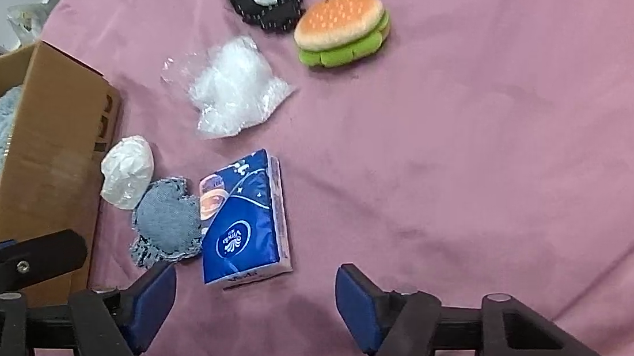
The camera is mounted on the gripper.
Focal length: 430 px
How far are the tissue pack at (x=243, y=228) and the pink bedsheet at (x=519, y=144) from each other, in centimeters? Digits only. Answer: 15.9
